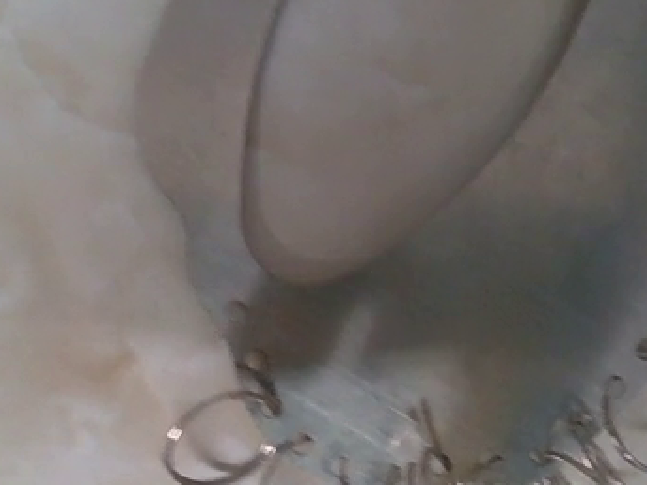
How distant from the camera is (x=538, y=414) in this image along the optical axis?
0.483 ft

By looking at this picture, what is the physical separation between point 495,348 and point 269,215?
5.2 centimetres

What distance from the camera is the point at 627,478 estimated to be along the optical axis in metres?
0.15

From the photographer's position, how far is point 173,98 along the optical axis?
0.474 feet

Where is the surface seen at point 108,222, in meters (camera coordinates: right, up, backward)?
(-0.042, 0.004, -0.144)

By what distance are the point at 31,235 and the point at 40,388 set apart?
3.0cm

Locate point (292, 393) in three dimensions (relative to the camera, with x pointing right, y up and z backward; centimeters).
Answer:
(-0.6, -3.0, -14.5)

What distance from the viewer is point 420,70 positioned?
0.480ft

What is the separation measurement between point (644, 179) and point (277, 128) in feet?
0.24

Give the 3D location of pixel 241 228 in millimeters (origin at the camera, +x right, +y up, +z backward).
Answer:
(-16, 3, -145)

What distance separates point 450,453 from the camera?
147 millimetres

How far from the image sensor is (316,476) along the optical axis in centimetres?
14.6

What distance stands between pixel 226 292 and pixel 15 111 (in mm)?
53

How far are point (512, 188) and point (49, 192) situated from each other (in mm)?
90

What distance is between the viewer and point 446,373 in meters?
0.15

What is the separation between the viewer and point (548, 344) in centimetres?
14.7

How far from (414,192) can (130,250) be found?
2.23 inches

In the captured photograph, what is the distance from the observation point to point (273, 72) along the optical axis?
0.477 feet
